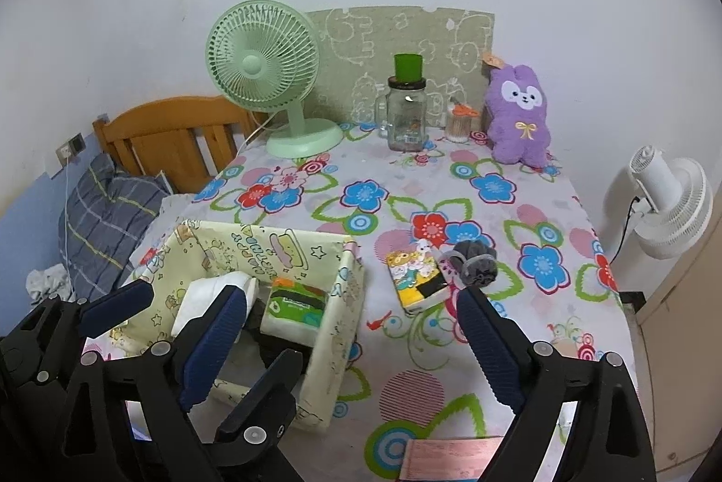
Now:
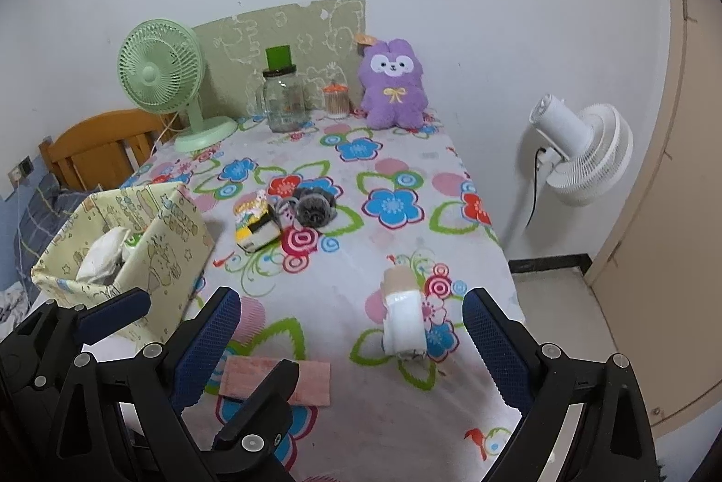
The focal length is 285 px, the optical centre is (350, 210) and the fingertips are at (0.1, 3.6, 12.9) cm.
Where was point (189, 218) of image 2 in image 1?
[357, 281]
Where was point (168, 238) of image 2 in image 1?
[344, 318]
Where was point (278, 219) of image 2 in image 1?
[443, 277]
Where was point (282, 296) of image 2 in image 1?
[458, 370]
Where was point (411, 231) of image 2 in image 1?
[563, 296]
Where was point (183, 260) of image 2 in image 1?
[349, 334]
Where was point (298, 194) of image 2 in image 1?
[463, 249]
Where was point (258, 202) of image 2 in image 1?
[421, 256]
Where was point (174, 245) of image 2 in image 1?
[346, 322]
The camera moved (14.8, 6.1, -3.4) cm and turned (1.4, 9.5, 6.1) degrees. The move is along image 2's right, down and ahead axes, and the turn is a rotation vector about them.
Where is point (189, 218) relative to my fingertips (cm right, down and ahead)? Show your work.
Same point in image 1: (357, 281)
Lens distortion: too large to triangulate
Depth ≈ 27.7 cm
Right of the camera ≈ -17.7 cm
Down from the camera ≈ 0.8 cm
Offset = (right, down, depth) − fingertips = (-17.7, 0.8, 27.7) − (0.1, 3.6, 12.9) = (-17.8, -2.8, 14.8) cm
Between the fingers? no
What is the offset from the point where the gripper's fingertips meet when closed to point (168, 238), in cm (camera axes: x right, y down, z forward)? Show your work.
Same point in image 1: (344, 318)
Lens distortion: too large to triangulate
Depth ≈ 23.5 cm
Right of the camera ≈ -17.7 cm
Down from the camera ≈ 2.7 cm
Offset = (right, down, depth) − fingertips = (-17.7, 2.7, 23.5) − (0.1, 3.6, 12.9) = (-17.8, -0.9, 10.6) cm
Between the fingers? no
